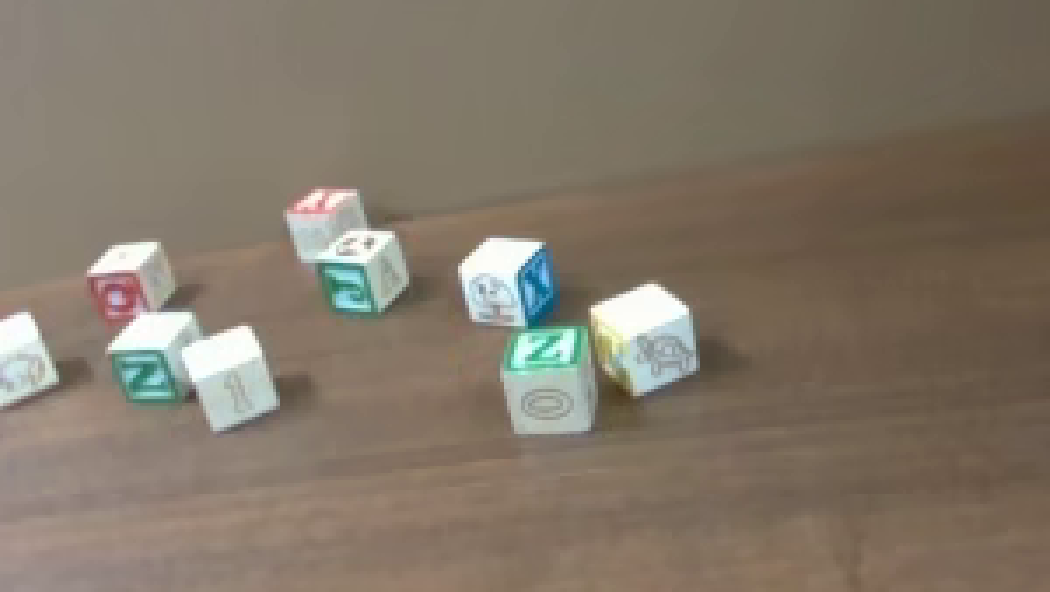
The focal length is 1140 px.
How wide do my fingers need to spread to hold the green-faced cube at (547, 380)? 3.5 centimeters
